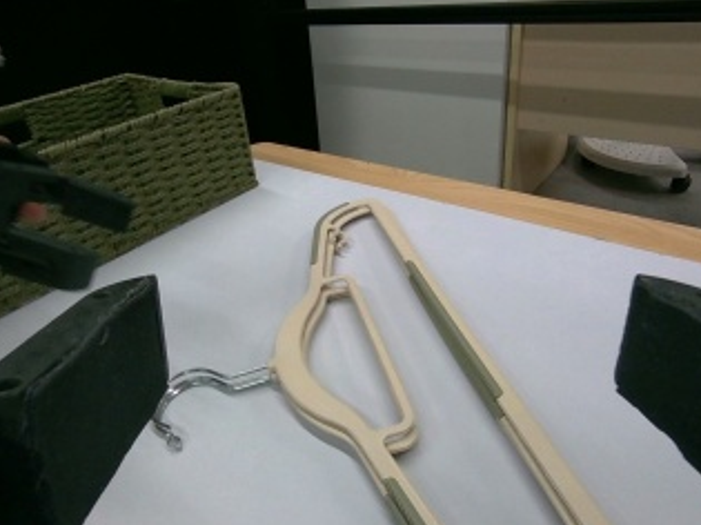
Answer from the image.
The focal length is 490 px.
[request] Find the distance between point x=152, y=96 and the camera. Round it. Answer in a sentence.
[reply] Seen from the camera, point x=152, y=96 lies at a depth of 0.65 m.
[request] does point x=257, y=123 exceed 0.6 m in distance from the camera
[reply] yep
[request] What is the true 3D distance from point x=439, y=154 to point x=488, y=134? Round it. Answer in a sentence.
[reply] Point x=488, y=134 lies at a distance from point x=439, y=154 of about 0.19 m.
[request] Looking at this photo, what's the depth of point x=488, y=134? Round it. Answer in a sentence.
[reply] Point x=488, y=134 appears at a camera distance of 1.53 m.
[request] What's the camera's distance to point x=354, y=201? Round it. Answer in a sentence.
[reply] The camera's distance to point x=354, y=201 comes out to 0.50 m.
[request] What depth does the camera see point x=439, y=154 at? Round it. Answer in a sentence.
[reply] Point x=439, y=154 has a depth from the camera of 1.67 m.
